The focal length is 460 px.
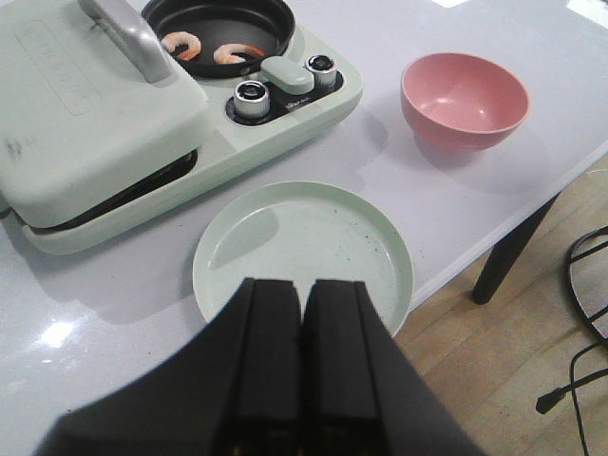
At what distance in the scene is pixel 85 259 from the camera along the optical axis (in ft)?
1.325

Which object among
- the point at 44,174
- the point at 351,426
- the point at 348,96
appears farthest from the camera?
the point at 348,96

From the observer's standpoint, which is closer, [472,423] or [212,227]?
[212,227]

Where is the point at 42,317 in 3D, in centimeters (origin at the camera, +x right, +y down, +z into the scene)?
(-20.7, 8.7, 37.1)

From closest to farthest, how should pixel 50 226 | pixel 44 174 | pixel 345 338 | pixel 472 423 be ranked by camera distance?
1. pixel 345 338
2. pixel 44 174
3. pixel 50 226
4. pixel 472 423

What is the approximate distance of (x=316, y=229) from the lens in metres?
0.434

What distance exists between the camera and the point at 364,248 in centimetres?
42.5

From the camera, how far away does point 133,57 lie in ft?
1.203

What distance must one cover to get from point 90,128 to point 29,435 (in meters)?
0.219

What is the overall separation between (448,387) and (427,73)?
878 mm

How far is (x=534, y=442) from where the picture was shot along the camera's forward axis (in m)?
1.083

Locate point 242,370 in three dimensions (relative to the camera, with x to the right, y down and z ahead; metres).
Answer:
(-0.011, 0.028, 0.080)

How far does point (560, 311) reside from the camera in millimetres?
1297

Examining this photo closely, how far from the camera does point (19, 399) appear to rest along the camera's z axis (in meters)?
0.334

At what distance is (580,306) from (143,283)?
126.7cm

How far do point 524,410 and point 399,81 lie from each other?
0.932 metres

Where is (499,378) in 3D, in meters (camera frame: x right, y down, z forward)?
(0.485, 0.428, 1.172)

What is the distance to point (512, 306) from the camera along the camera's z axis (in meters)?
1.299

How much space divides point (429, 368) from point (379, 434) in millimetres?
1206

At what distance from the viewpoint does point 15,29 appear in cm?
42.0

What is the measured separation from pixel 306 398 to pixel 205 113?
322 mm

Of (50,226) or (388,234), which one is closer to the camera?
(50,226)
